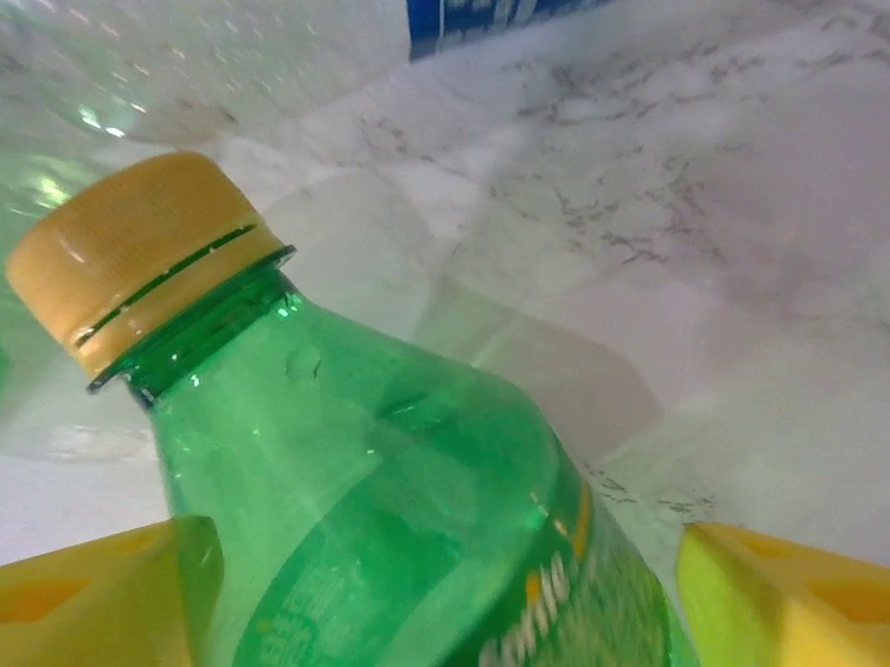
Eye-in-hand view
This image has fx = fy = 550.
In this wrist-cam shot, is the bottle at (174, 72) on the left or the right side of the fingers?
left
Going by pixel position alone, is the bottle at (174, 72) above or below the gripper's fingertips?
above
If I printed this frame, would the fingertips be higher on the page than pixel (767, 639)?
yes
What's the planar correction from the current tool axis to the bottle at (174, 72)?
left 48 mm, up 74 mm
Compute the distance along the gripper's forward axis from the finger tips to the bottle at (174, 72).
36 mm
